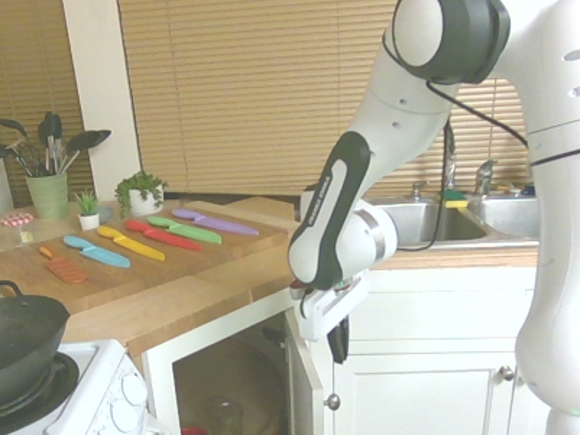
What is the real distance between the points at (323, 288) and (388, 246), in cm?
12.4
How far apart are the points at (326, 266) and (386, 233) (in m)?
0.12
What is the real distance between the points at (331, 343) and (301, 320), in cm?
12.6
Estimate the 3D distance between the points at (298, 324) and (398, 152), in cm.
36.6
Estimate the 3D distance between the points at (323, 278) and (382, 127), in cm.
23.1
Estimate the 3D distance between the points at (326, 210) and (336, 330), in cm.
32.0
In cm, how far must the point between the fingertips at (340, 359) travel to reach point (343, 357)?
1.6
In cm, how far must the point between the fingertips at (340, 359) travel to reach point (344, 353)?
1.9
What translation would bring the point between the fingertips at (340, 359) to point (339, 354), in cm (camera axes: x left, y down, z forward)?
0.6, -1.1, -1.8
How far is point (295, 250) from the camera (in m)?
0.85
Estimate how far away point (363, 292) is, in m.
1.08
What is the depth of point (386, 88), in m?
0.68
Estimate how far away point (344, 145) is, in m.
0.74
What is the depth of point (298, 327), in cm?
98.4
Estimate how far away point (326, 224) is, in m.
0.80
